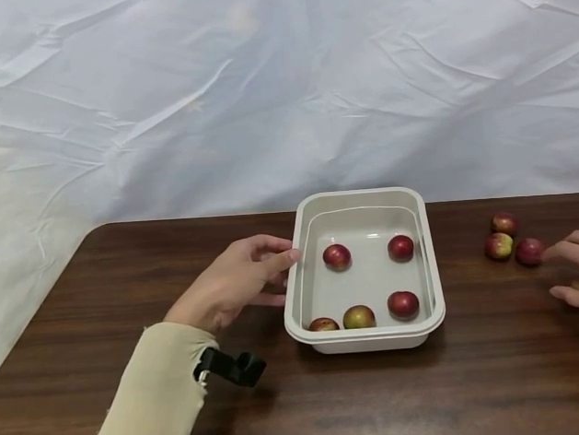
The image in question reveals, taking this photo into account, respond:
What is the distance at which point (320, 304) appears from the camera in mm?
520

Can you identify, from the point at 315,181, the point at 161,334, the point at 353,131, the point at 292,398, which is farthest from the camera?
the point at 315,181

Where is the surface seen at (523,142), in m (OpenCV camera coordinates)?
(0.300, -0.106, 0.501)

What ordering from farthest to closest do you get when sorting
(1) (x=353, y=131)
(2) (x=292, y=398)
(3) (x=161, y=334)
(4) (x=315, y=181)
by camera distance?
(4) (x=315, y=181), (1) (x=353, y=131), (2) (x=292, y=398), (3) (x=161, y=334)

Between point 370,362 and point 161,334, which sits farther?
point 370,362

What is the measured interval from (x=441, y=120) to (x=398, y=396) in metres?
0.336

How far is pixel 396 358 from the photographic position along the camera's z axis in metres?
0.465

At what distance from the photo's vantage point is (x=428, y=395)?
1.404 feet

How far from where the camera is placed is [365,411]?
43.4 cm

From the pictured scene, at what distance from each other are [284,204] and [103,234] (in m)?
0.289

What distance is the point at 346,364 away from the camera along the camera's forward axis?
474mm

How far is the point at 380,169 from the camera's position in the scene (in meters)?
0.561

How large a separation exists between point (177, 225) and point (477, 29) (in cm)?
55.8

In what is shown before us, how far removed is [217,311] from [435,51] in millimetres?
352

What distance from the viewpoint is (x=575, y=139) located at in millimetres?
477

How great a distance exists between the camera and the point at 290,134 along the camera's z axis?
56.0cm

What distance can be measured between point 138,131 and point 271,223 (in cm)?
31.0

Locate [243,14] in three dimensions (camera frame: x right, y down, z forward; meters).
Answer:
(-0.044, -0.213, 0.405)

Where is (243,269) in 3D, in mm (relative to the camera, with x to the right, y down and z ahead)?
(-42, 55, 434)

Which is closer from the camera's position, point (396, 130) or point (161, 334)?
point (161, 334)

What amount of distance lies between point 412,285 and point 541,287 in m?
0.158

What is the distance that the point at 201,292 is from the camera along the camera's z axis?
41.6 cm

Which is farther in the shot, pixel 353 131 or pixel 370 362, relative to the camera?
pixel 353 131
